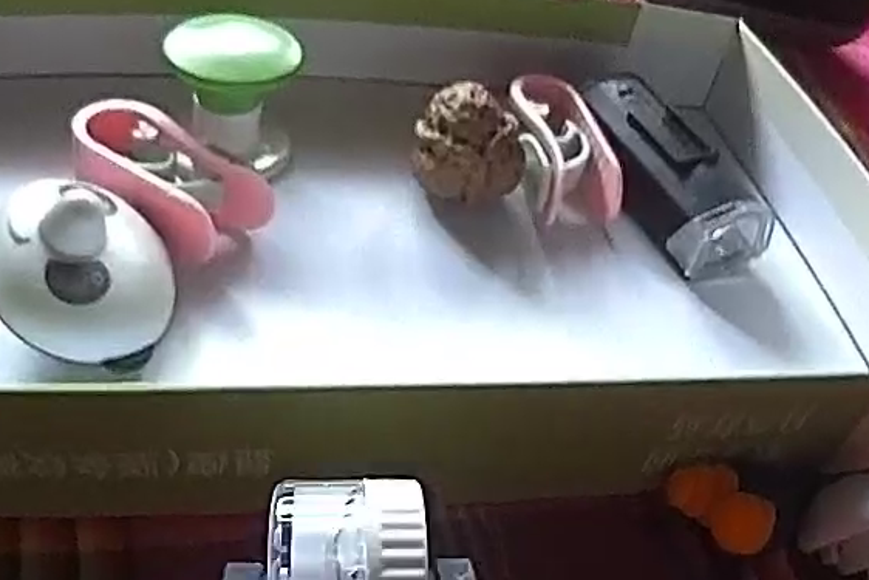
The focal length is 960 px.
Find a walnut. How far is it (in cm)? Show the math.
Position in the image: (469, 158)
Edges: (468, 81), (468, 203)
Size in pixels = 203 - 81 = 122 px
Physical size ≈ 2.9 cm
Distance from the camera = focal length · physical size / size in pixels = 960 · 2.9 / 122 = 22.8 cm
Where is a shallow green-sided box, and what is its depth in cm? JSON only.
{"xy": [384, 333], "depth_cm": 20.4}
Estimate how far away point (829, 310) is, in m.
0.234
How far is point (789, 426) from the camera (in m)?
0.172
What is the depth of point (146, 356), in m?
0.186
